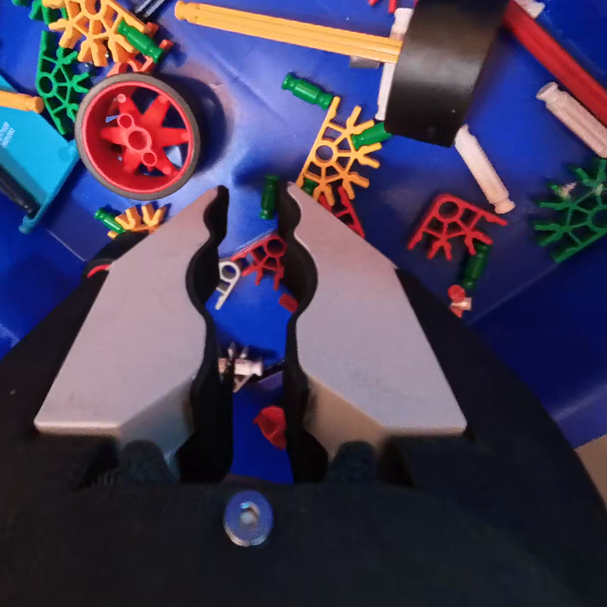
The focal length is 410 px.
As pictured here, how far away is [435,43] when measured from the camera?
8.8 cm

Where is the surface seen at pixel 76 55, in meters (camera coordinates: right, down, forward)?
(-0.083, -0.091, 0.127)

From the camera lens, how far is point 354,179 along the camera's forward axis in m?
0.14

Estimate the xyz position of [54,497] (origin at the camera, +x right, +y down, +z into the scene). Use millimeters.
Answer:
(-33, 25, 56)

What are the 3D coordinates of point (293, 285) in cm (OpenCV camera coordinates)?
(-0.3, -0.6, 10.9)

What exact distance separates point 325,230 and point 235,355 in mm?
99

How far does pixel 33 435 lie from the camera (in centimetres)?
6.2

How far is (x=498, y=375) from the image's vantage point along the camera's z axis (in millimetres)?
78

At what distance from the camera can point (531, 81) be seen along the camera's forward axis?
0.13m

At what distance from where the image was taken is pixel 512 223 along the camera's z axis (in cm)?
15.0

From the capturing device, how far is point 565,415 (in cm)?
13.0

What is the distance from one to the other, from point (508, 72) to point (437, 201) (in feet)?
0.15

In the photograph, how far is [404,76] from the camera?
0.09 m

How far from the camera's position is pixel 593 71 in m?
0.12
